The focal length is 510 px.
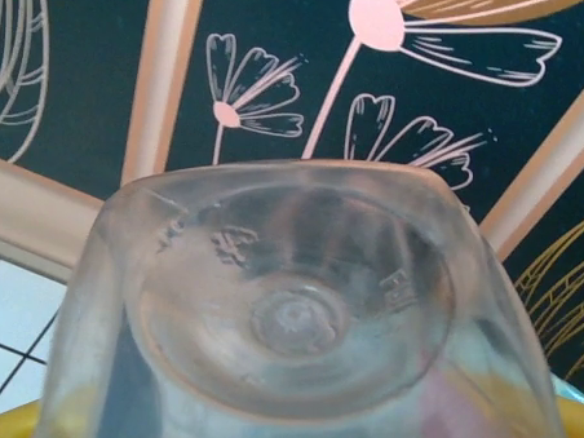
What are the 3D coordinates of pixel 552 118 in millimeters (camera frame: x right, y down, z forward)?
(211, -82, 413)

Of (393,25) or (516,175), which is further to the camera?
(516,175)

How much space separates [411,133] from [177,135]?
222 mm

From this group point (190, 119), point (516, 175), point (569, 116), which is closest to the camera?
point (569, 116)

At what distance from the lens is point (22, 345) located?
536mm

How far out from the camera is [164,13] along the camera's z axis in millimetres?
424

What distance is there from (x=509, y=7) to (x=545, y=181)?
15.8 centimetres

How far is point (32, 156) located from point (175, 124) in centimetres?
18.3

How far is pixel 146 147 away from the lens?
51.3 cm

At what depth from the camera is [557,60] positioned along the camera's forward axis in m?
0.386

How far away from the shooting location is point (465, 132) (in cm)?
43.6

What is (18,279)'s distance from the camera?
0.589 metres

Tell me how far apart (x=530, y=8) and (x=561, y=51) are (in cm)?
4.2

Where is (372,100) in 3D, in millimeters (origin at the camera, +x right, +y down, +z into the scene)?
(69, -102, 435)

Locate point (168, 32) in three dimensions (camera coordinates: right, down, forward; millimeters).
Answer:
(-107, -161, 433)

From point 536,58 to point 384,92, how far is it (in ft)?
0.386

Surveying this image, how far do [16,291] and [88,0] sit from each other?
0.340 metres

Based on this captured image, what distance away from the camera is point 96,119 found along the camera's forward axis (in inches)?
19.81

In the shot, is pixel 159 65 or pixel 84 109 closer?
pixel 159 65

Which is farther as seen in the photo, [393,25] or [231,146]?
[231,146]

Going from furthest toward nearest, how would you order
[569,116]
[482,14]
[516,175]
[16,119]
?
1. [16,119]
2. [516,175]
3. [569,116]
4. [482,14]

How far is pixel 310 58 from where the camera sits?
42.3 centimetres

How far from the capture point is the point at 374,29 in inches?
15.69
